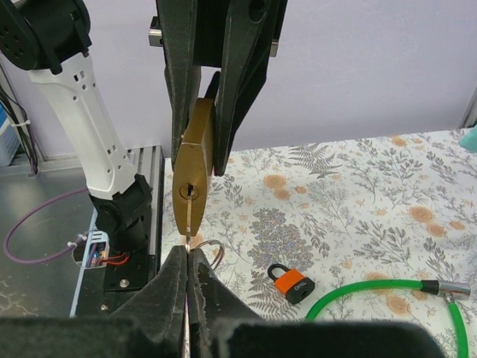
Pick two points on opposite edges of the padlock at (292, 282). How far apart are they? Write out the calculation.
Real size ≈ 7.4 cm
Edge pixels: (273, 264), (306, 296)
Size in the image = √((306 - 273)² + (296 - 264)²) = 46 px
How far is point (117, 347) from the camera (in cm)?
3.2
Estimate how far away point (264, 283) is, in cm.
57.6
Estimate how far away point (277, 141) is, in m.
0.889
